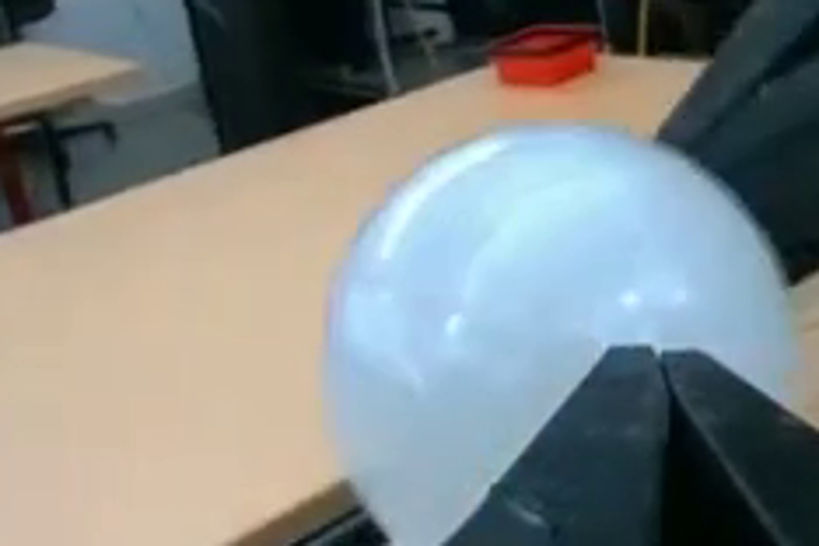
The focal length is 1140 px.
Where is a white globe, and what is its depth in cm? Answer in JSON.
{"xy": [561, 246], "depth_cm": 12.4}
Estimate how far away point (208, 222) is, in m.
1.105
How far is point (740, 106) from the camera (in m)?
0.165
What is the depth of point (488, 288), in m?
0.123
